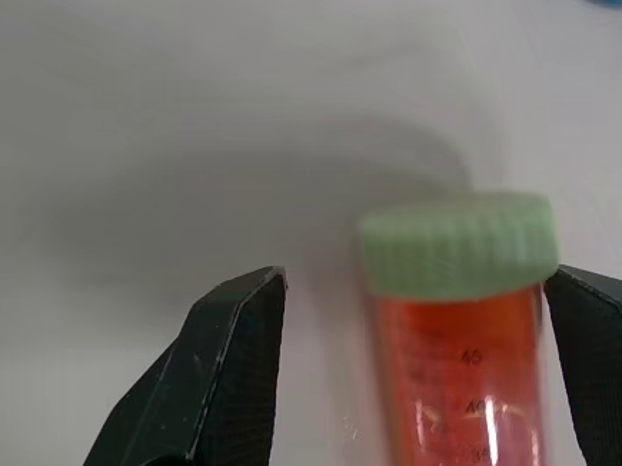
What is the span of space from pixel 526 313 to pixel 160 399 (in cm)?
6.2

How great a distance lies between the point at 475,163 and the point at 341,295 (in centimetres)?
3.7

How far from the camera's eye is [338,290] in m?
0.108

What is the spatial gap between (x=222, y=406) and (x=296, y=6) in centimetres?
7.1

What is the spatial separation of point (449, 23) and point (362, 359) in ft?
0.220

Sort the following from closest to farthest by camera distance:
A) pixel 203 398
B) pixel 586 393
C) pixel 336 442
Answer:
1. pixel 203 398
2. pixel 586 393
3. pixel 336 442

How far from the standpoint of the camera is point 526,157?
0.108 metres

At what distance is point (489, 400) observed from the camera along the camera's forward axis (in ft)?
0.312

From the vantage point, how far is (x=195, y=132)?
10.3 centimetres

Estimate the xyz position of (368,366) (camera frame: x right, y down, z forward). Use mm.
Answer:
(12, 27, 111)

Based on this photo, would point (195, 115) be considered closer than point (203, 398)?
No

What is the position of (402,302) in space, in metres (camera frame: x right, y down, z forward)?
(0.016, 0.012, 0.099)

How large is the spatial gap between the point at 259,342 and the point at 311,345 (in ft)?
0.070

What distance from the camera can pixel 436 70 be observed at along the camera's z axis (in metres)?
0.105

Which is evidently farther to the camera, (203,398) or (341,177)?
(341,177)

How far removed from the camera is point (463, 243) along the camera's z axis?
85mm

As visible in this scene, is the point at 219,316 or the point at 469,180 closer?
the point at 219,316

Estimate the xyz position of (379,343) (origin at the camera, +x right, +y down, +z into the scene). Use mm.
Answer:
(14, 22, 111)

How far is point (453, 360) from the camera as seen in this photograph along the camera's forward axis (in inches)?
3.73

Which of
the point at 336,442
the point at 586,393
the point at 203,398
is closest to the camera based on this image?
the point at 203,398

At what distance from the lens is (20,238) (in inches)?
4.04

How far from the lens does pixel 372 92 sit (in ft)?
0.343

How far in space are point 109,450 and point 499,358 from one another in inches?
2.46
